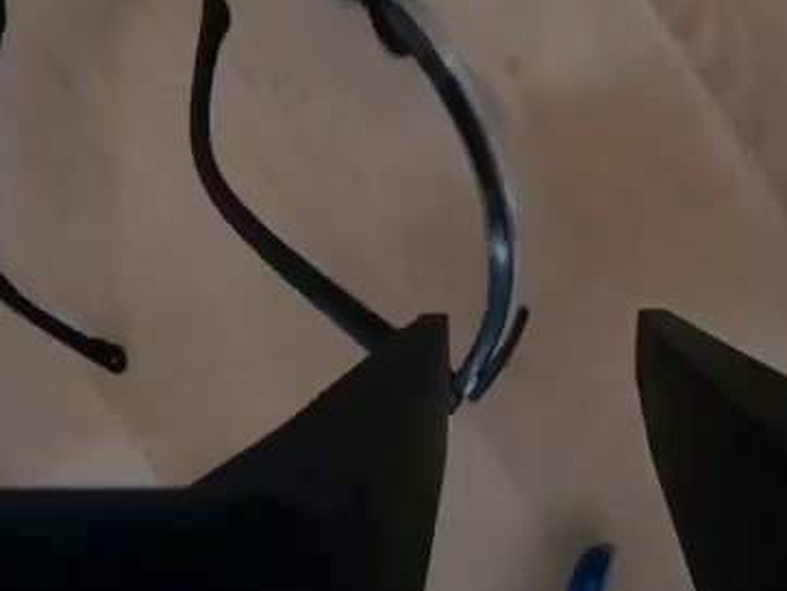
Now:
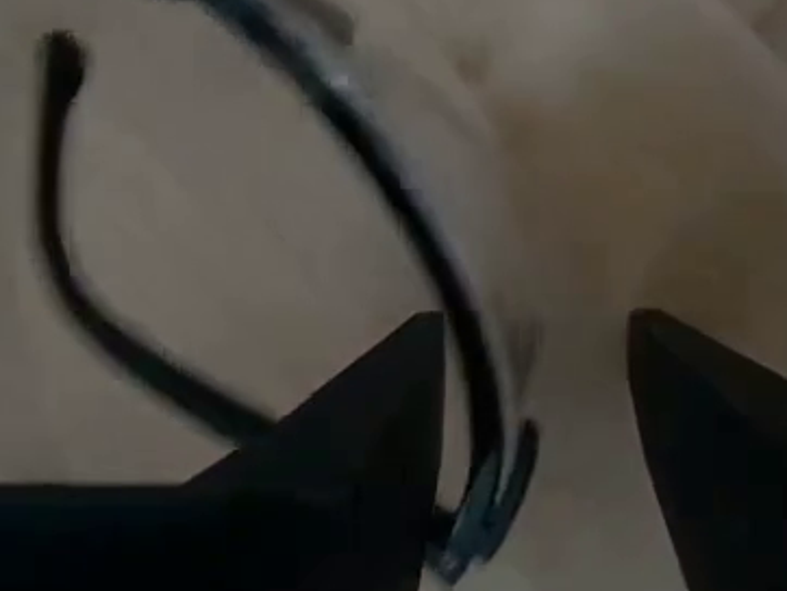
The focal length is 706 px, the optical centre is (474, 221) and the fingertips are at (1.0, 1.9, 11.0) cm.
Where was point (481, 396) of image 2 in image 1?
[498, 300]
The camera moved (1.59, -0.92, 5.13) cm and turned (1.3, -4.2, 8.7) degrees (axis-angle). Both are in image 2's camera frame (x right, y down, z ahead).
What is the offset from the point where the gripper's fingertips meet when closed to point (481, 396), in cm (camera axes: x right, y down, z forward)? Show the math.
In image 1: (498, 300)
Lens distortion: small
With the camera's turn undone = (498, 300) rotated by (-1.3, 4.2, -8.7) degrees = (563, 308)
Shift in y = 308 - 396 = -88 px
Pixels from centre = 308 - 221 = 87 px
Depth = (focal length × move down - pixels from centre × move ahead) / shift = (706 × (-0.92) - 87 × 5.13) / (-88) = (-649.52 - 446.31) / (-88) = -1095.83 / (-88) = 12.5 cm
Right of the camera = (x - centre x) × depth / focal length = (481 - 474) × 12.5 / 706 = 0.1 cm
Down from the camera = (y - centre y) × depth / focal length = (396 - 221) × 12.5 / 706 = 3.1 cm
From the fingertips = (right, down, depth) - fingertips = (0.1, 3.1, 12.5) - (1.0, 1.9, 11.0) = (-0.9, 1.2, 1.5) cm
Between the fingers? maybe
